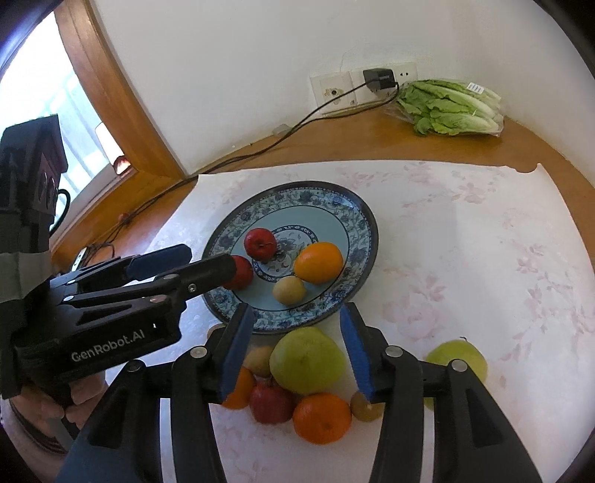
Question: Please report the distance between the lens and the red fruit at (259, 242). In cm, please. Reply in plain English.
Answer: The range from the camera to the red fruit at (259, 242) is 20.3 cm.

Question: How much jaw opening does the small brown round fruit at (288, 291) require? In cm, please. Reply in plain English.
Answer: The estimated width of the small brown round fruit at (288, 291) is 2.4 cm.

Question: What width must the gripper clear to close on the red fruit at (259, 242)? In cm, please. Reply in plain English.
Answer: The breadth of the red fruit at (259, 242) is about 3.0 cm.

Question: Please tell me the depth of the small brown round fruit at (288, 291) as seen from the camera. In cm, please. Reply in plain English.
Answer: The small brown round fruit at (288, 291) lies at roughly 17.2 cm from the camera.

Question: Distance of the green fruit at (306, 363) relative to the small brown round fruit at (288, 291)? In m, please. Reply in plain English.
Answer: The direct distance between the small brown round fruit at (288, 291) and the green fruit at (306, 363) works out to 0.064 m.

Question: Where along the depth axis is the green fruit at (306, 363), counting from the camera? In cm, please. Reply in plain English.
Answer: The range from the camera to the green fruit at (306, 363) is 11.7 cm.

